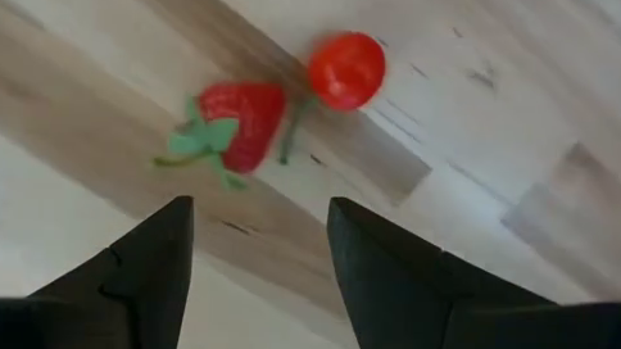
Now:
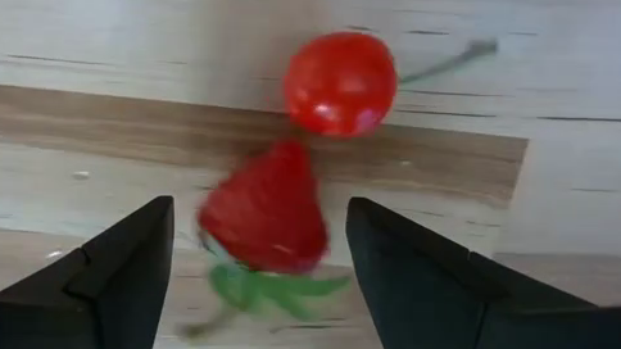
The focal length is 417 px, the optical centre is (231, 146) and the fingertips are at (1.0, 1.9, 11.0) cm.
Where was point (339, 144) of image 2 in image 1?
[326, 108]
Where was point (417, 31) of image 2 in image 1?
[413, 65]
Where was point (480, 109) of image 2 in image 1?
[416, 134]
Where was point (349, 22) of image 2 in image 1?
[378, 35]
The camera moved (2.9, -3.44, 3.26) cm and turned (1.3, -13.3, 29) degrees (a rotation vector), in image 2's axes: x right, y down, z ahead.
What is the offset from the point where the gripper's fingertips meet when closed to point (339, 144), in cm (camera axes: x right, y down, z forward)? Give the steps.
Match in image 1: (326, 108)
Lens distortion: small
Corrected for the turn = (326, 108) rotated by (-1.3, 13.3, -29) degrees = (399, 45)
Disparity in y = 45 - 144 = -99 px
Pixels from centre = 45 - 146 = -101 px
Depth = (focal length * move down - pixels from centre * move ahead) / disparity = (417 * (-3.44) - (-101) * 3.26) / (-99) = (-1434.48 - (-329.26)) / (-99) = -1105.22 / (-99) = 11.2 cm
Right of the camera = (x - centre x) * depth / focal length = (339 - 231) * 11.2 / 417 = 2.9 cm
Down from the camera = (y - centre y) * depth / focal length = (144 - 146) * 11.2 / 417 = -0.1 cm
Offset = (right, down, depth) - fingertips = (2.9, -0.1, 11.2) - (1.0, 1.9, 11.0) = (1.9, -2.0, 0.2) cm
Between the fingers? maybe
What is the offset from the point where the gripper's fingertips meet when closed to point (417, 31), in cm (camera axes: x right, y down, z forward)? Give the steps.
Match in image 1: (413, 65)
Lens distortion: small
Corrected for the turn = (413, 65) rotated by (-1.3, 13.3, -29) degrees = (466, -48)
Disparity in y = -48 - 31 = -79 px
Pixels from centre = -48 - 146 = -194 px
Depth = (focal length * move down - pixels from centre * move ahead) / disparity = (417 * (-3.44) - (-194) * 3.26) / (-79) = (-1434.48 - (-632.44)) / (-79) = -802.04 / (-79) = 10.2 cm
Right of the camera = (x - centre x) * depth / focal length = (417 - 231) * 10.2 / 417 = 4.5 cm
Down from the camera = (y - centre y) * depth / focal length = (31 - 146) * 10.2 / 417 = -2.8 cm
Offset = (right, down, depth) - fingertips = (4.5, -2.8, 10.2) - (1.0, 1.9, 11.0) = (3.5, -4.7, -0.8) cm
Between the fingers? no
